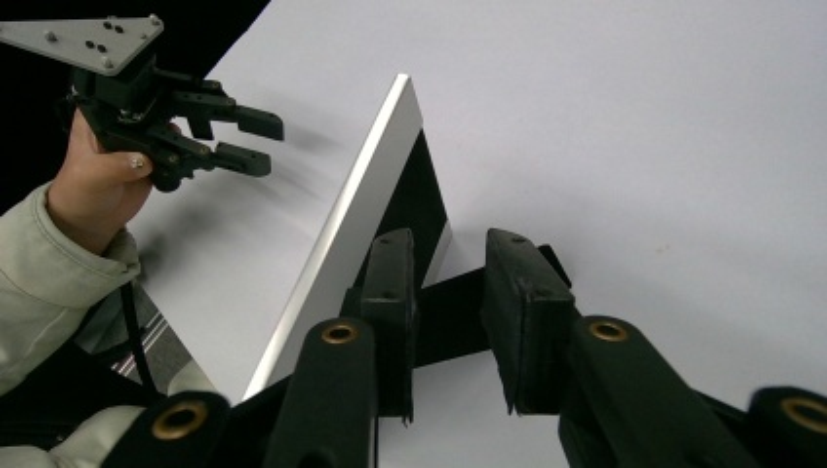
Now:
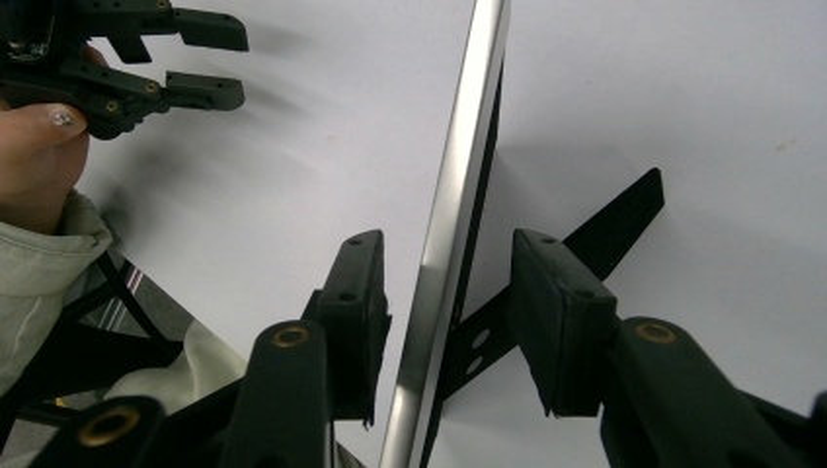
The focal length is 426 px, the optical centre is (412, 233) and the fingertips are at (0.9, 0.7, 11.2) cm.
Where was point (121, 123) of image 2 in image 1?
[176, 172]
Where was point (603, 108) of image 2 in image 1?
[535, 210]
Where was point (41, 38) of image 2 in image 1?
[142, 110]
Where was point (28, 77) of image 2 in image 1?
[128, 133]
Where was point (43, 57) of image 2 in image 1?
[139, 122]
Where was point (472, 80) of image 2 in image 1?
[377, 130]
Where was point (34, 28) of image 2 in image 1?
[140, 103]
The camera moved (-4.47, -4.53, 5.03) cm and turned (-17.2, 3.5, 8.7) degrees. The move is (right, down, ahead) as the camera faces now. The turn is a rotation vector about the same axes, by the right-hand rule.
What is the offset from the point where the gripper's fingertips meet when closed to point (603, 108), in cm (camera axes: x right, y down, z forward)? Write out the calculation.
Same point in image 1: (535, 210)
Lens distortion: small
With the camera's turn undone = (535, 210) rotated by (17.2, -3.5, -8.7) degrees = (500, 59)
Shift in x = 500 - 603 = -103 px
Pixels from centre = 500 - 412 = 88 px
Depth = (focal length * move right - pixels from centre * move ahead) / shift = (426 * (-4.47) - 88 * 5.03) / (-103) = (-1904.22 - 442.64) / (-103) = -2346.86 / (-103) = 22.8 cm
Right of the camera ≈ 10.3 cm
Down from the camera ≈ -6.8 cm
Offset = (right, down, depth) - fingertips = (10.3, -6.8, 22.8) - (0.9, 0.7, 11.2) = (9.4, -7.5, 11.6) cm
Between the fingers? no
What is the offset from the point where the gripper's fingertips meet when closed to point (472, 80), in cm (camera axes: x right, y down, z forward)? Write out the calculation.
Same point in image 1: (377, 130)
Lens distortion: small
With the camera's turn undone = (377, 130) rotated by (17.2, -3.5, -8.7) degrees = (316, -12)
Shift in x = 316 - 472 = -156 px
Pixels from centre = 316 - 412 = -96 px
Depth = (focal length * move right - pixels from centre * move ahead) / shift = (426 * (-4.47) - (-96) * 5.03) / (-156) = (-1904.22 - (-482.88)) / (-156) = -1421.34 / (-156) = 9.1 cm
Right of the camera = (x - centre x) * depth / focal length = (472 - 412) * 9.1 / 426 = 1.3 cm
Down from the camera = (y - centre y) * depth / focal length = (80 - 233) * 9.1 / 426 = -3.3 cm
Offset = (right, down, depth) - fingertips = (1.3, -3.3, 9.1) - (0.9, 0.7, 11.2) = (0.4, -4.0, -2.1) cm
Between the fingers? no
